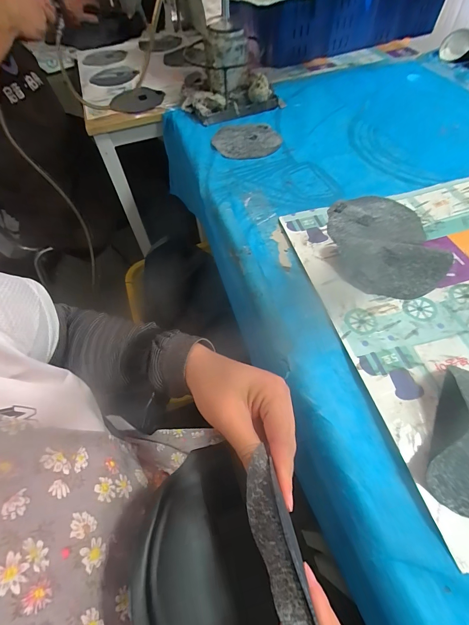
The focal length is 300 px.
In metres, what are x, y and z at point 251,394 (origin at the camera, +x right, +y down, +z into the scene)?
(0.014, 0.066, 0.245)

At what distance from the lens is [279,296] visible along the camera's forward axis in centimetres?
42.3

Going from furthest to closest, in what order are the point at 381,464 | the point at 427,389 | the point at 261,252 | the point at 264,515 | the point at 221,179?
1. the point at 221,179
2. the point at 261,252
3. the point at 427,389
4. the point at 381,464
5. the point at 264,515

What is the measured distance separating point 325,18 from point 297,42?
9.2cm

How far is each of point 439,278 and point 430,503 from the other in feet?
0.931

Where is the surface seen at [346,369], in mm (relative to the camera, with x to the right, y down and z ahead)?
(132, 68, 360)

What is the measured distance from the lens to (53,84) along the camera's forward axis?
1.056 meters

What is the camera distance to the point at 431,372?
351 millimetres

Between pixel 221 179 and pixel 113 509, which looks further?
pixel 221 179

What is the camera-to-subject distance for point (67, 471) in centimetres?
21.5

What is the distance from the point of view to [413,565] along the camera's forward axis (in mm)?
254

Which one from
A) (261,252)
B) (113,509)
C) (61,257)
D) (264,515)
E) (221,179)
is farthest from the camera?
(61,257)

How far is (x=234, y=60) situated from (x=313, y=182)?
0.399 m

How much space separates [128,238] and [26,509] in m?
0.990

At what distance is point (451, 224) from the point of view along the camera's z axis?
48.9 cm

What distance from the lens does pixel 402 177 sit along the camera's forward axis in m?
0.583

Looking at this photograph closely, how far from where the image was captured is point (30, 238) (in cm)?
104.4

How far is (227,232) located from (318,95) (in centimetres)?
56.7

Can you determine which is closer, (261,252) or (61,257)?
(261,252)

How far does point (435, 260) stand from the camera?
423 mm

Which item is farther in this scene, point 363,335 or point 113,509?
point 363,335

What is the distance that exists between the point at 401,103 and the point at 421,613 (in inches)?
37.18

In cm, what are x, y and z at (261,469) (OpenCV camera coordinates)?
(1.9, 11.2, 21.7)
